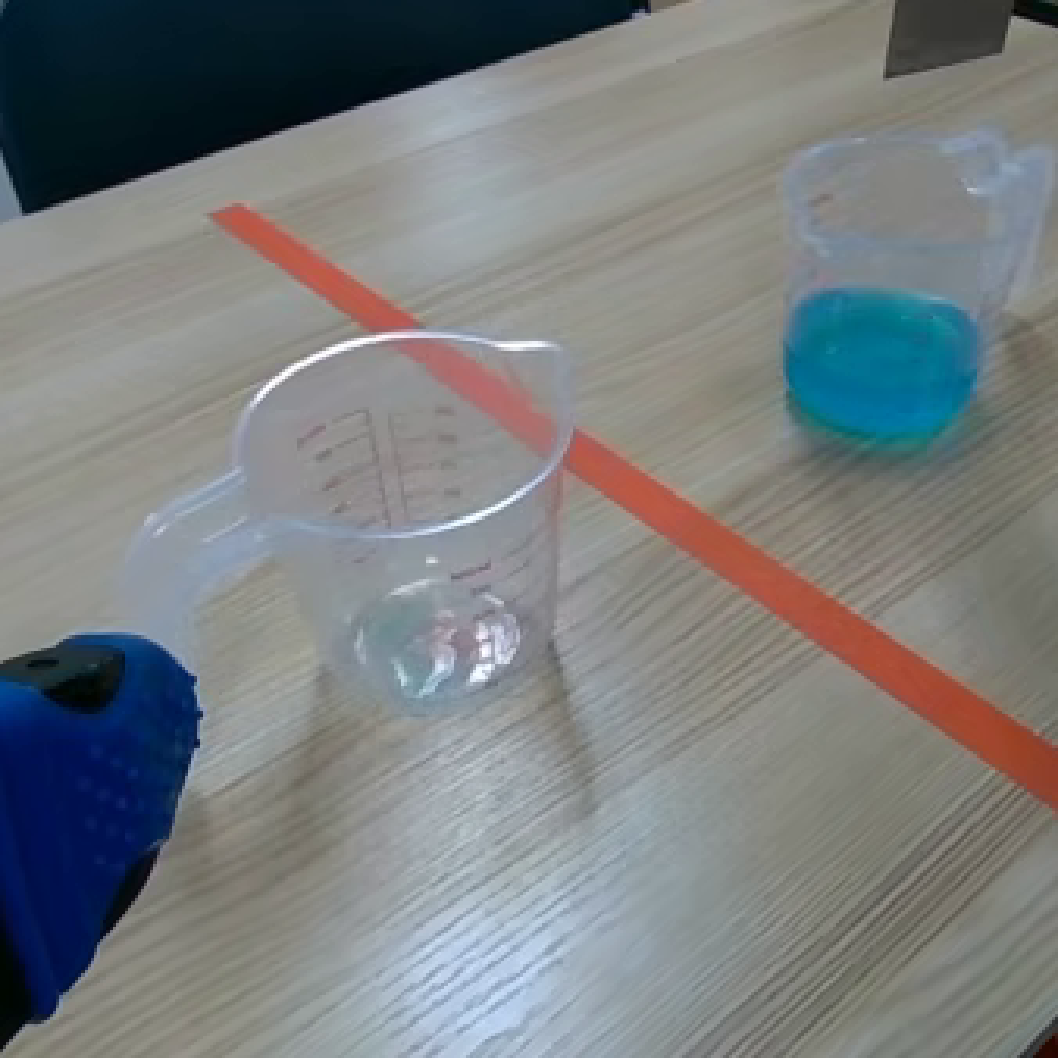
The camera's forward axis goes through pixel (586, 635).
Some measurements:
Operator: Find the blue-liquid cup in the camera frame (x right, y down, z forward) and report its coordinates in m.
Robot: (0.119, -0.114, 0.432)
Operator: x, y, z in m of the strip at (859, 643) relative to the camera (x right, y down, z forward)?
Robot: (0.088, 0.001, 0.397)
